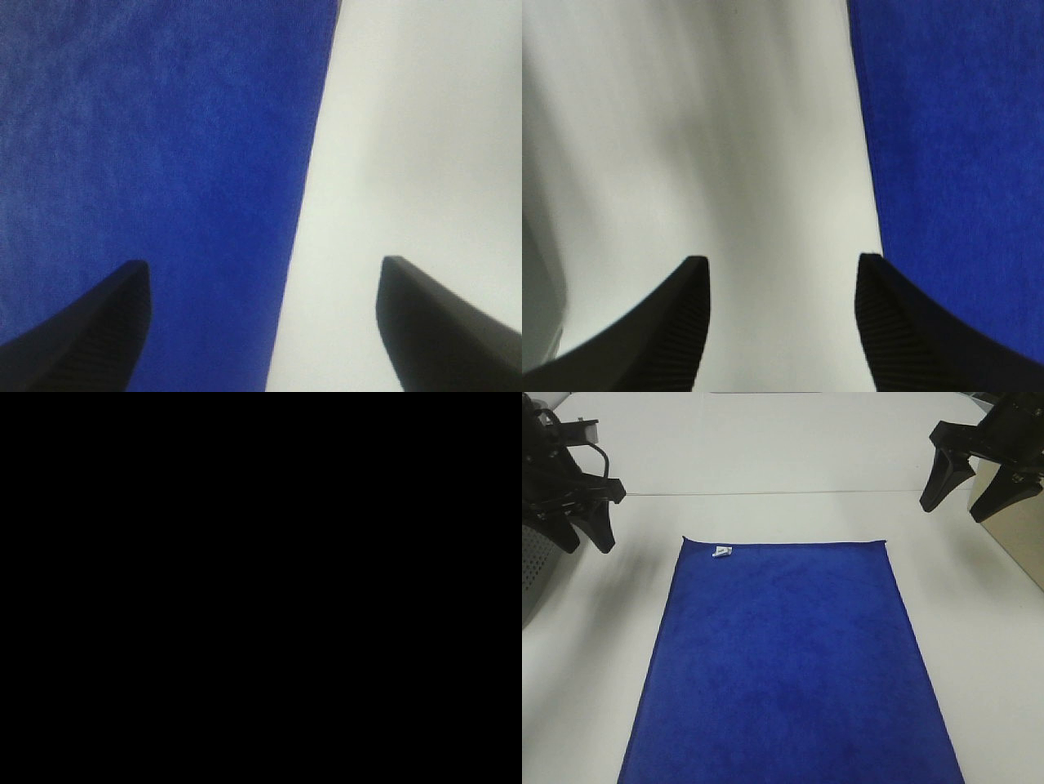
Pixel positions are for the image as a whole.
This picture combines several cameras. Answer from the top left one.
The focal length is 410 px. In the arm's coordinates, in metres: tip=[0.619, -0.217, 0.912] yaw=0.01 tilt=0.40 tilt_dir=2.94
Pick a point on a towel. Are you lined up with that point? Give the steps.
Towel: pixel (156, 156)
Going straight down, the gripper lands at: (351, 165)
Offset right in the picture ≈ -0.148 m
Offset up in the picture ≈ -0.006 m (measured parallel to the ground, though from here the point appears above the landing spot)
Picture right, in the arm's axes = (cos(yaw), sin(yaw)) = (cos(0.01), sin(0.01)) = (1.000, 0.010)
Picture up, in the arm's axes = (-sin(yaw), cos(yaw)) = (-0.010, 1.000)
Move = offset right × picture right + offset up × picture up = -0.148 × (1.000, 0.010) + (-0.006) × (-0.010, 1.000) = (-0.148, -0.007) m
Goal = tip + move = (0.619, -0.217) + (-0.148, -0.007) = (0.471, -0.224) m
Length of the move = √((-0.148)² + (-0.007)²) = 0.148 m
Lined up (within 0.02 m)? 0.148 ≥ 0.02, so no
